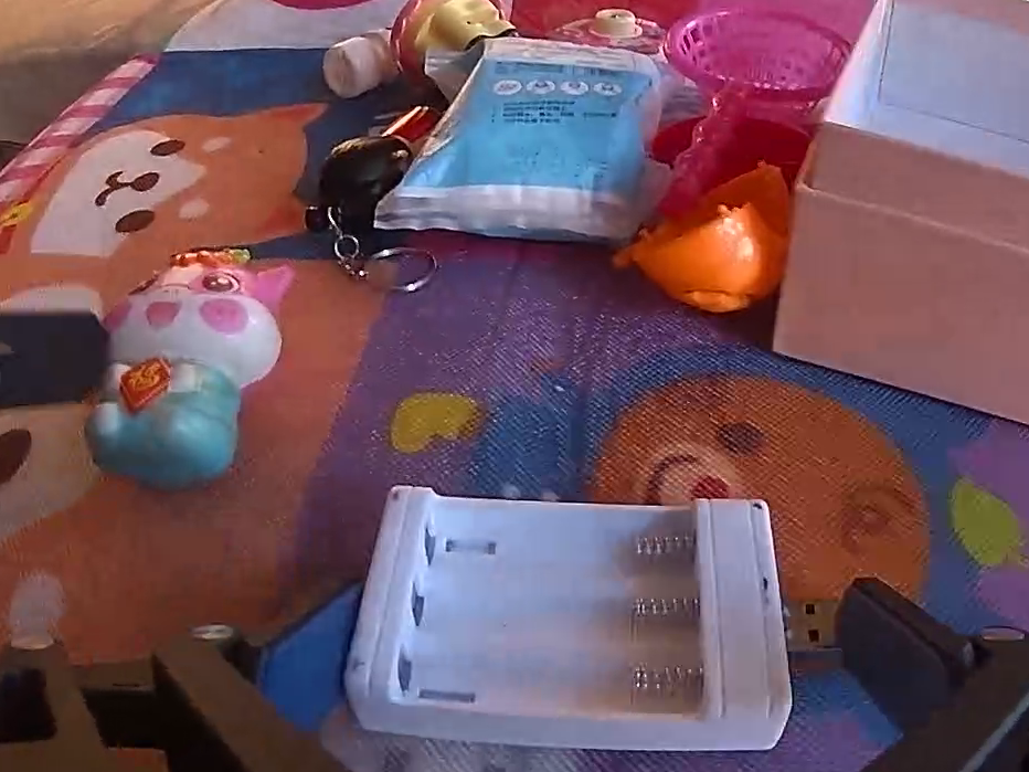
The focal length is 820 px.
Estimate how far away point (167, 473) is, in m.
0.170
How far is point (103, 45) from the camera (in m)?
0.779
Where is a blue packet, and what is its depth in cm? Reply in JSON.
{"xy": [534, 143], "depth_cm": 23.5}
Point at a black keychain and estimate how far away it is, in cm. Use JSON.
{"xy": [363, 176], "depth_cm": 24.3}
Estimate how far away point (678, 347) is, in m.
0.222
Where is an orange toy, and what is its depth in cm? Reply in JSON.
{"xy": [722, 247], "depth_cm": 20.1}
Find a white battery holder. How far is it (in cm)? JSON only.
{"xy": [573, 640], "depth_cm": 12.3}
